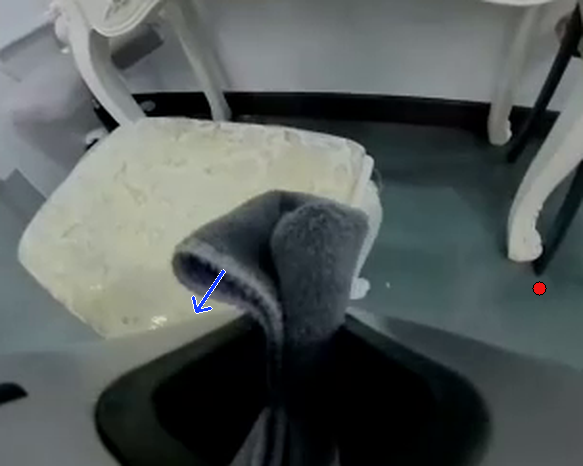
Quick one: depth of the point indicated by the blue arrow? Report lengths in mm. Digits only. 195
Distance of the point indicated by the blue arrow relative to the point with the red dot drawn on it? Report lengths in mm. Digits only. 682
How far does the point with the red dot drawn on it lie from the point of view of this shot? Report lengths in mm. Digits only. 520
